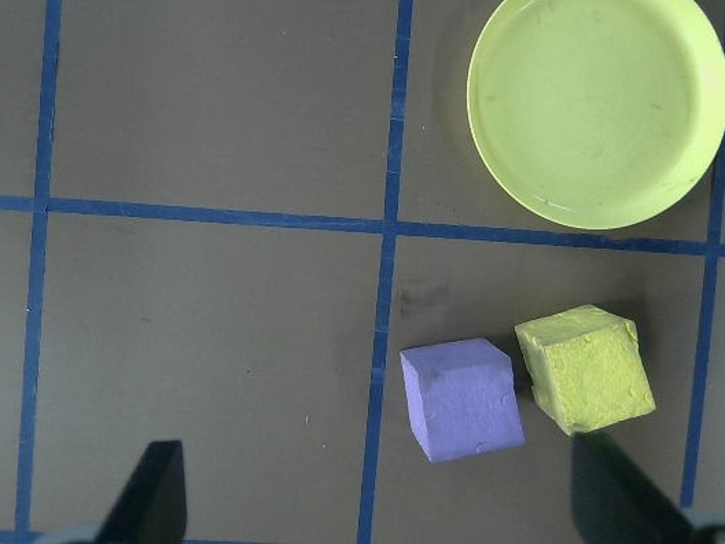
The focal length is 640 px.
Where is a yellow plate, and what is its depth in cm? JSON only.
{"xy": [599, 89], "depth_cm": 44.8}
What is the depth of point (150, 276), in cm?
44.4
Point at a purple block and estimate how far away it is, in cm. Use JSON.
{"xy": [457, 382], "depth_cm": 39.7}
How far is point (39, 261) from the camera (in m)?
0.440
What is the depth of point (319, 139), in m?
0.444
